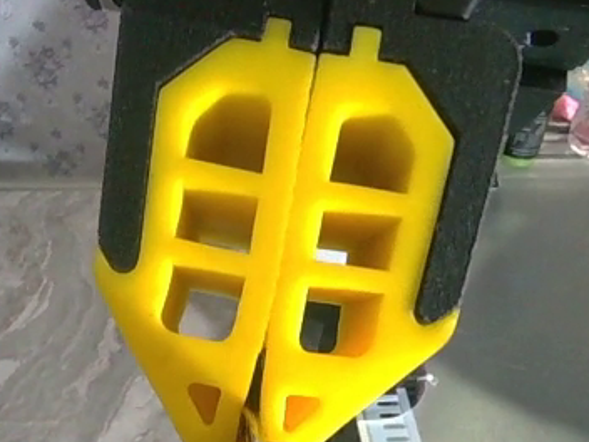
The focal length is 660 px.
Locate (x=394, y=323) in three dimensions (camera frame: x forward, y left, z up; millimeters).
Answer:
(94, -14, -15)

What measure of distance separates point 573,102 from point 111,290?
0.877m

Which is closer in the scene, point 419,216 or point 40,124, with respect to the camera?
point 419,216

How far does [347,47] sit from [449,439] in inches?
19.17

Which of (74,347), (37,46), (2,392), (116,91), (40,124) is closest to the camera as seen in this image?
(116,91)

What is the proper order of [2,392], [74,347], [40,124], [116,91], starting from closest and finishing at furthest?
1. [116,91]
2. [2,392]
3. [74,347]
4. [40,124]

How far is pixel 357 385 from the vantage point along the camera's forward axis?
0.309 feet

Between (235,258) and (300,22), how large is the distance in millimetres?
33

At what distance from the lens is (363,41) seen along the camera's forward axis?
0.088 meters

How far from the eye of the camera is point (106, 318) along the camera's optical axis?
566 millimetres

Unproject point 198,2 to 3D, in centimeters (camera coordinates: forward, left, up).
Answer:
(8.9, 1.3, 2.9)

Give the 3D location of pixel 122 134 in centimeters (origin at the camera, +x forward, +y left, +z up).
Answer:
(8.9, 2.4, 1.2)

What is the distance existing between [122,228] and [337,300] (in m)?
0.033

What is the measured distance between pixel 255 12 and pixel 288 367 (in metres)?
0.049

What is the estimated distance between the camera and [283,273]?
0.301 ft

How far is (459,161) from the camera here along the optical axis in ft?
0.298

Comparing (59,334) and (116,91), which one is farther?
(59,334)

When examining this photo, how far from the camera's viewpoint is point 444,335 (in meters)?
0.095

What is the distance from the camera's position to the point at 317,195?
9.1cm

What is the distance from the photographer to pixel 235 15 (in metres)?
0.089

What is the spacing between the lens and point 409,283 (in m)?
0.093
